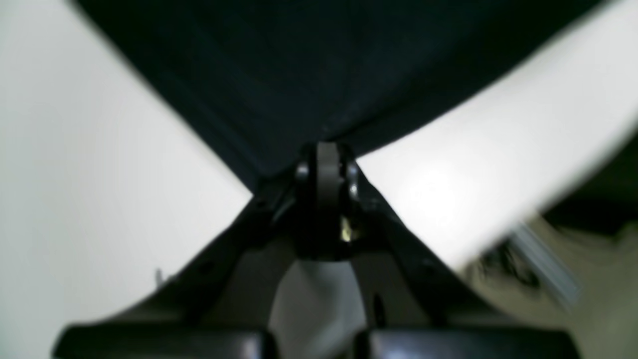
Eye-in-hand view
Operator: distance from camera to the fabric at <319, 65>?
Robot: The depth of the fabric at <319, 65> is 17 cm.
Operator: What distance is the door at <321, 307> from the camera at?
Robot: The camera can't see the door from here.
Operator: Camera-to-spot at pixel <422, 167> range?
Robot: The distance between the lens and the spot at pixel <422, 167> is 17 cm.
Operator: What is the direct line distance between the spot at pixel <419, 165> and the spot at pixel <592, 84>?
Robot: Straight-line distance, the spot at pixel <419, 165> to the spot at pixel <592, 84>: 11 cm.
